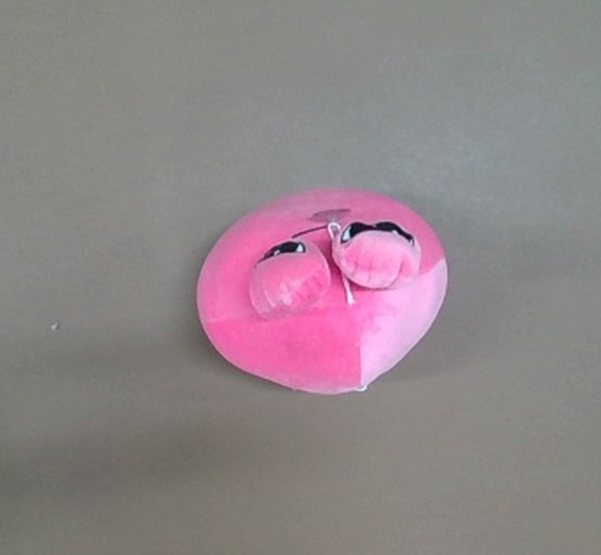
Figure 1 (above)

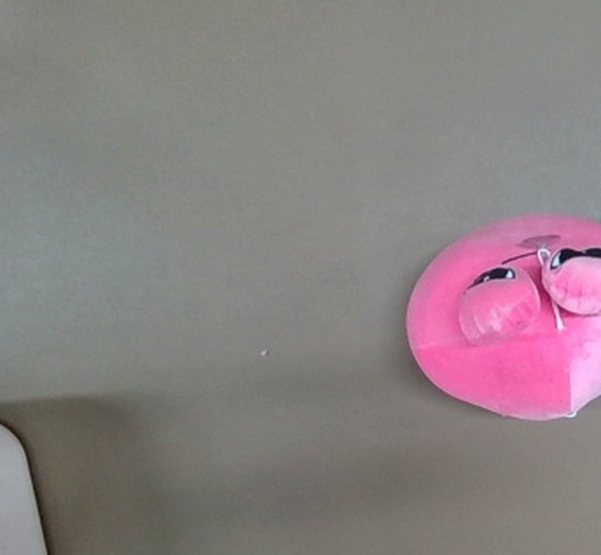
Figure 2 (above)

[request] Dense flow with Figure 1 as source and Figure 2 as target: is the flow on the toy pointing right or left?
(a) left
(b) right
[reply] b
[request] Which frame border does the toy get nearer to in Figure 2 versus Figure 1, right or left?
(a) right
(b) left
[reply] a
